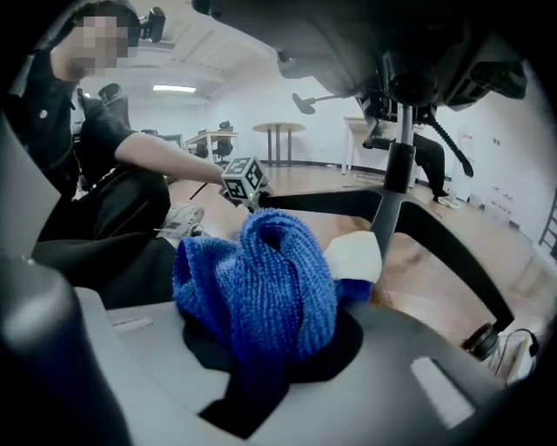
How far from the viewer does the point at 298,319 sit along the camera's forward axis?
0.180 feet

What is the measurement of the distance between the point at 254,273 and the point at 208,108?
469.7cm

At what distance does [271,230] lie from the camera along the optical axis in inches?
2.77

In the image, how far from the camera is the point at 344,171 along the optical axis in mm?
1651

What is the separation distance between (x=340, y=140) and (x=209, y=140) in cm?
257.5

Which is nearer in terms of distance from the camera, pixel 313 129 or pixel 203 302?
pixel 203 302

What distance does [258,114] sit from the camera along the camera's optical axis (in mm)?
2561

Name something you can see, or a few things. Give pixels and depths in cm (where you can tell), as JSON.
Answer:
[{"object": "strip light", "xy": [174, 87]}, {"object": "round table", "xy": [278, 128], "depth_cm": 207.6}]

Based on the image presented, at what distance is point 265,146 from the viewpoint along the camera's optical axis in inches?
110.15

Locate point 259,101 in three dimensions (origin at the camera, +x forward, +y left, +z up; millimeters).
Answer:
(2419, 402, 2706)

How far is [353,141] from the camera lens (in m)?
2.03

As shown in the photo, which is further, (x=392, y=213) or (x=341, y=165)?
(x=341, y=165)

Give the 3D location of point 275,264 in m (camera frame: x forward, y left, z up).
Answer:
(0.063, 0.001, -0.023)

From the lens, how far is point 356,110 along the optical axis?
1.83 m

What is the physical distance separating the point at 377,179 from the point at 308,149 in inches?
64.64

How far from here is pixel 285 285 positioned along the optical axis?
0.06m

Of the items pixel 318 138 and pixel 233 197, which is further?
pixel 318 138
